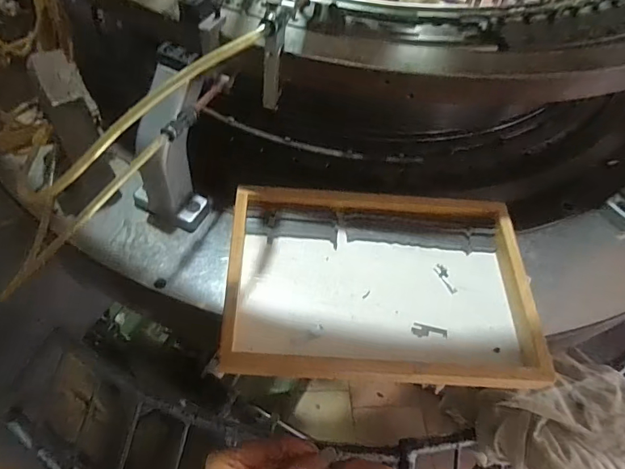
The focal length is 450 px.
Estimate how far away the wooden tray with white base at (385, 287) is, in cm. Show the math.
Edge pixels: (226, 283), (534, 300)
Actual size ≈ 31.5 cm
Size in pixels = √((534 − 226)² + (300 − 283)²) = 308 px
Distance from the camera = focal length × actual size ÷ size in pixels = 450 × 31.5 ÷ 308 = 46.0 cm
